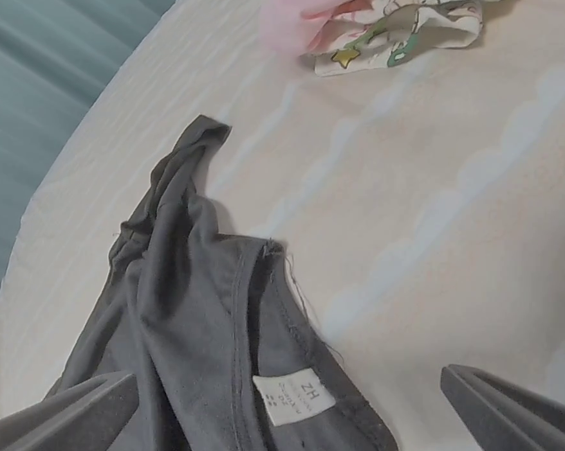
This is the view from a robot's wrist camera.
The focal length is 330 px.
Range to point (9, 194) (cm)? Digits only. 143
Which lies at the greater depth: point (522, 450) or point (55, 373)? point (55, 373)
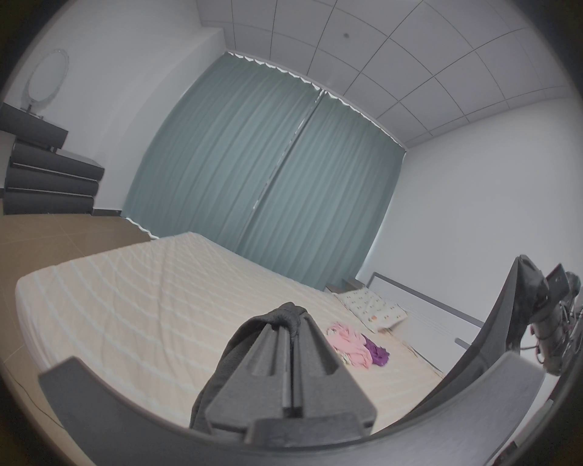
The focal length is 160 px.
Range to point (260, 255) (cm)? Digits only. 185
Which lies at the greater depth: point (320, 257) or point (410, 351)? point (320, 257)
